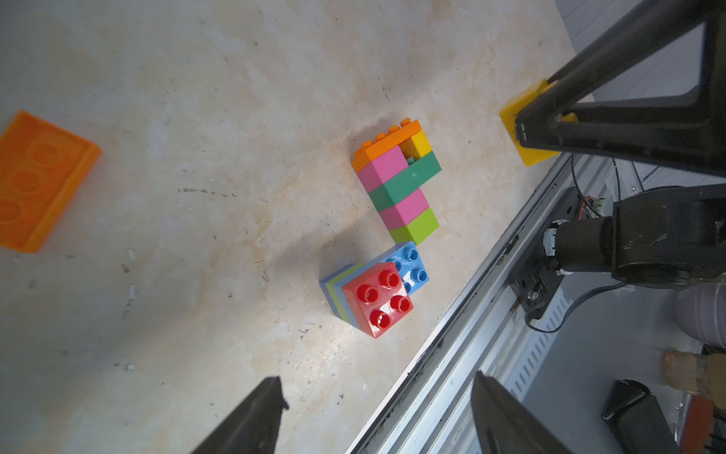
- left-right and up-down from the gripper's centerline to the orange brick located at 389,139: 1.5 centimetres to the right and 6.3 centimetres up
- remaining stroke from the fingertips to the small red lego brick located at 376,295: 5.3 centimetres
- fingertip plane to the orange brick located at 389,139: 15.9 centimetres
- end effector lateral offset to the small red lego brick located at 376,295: 0.3 centimetres to the right
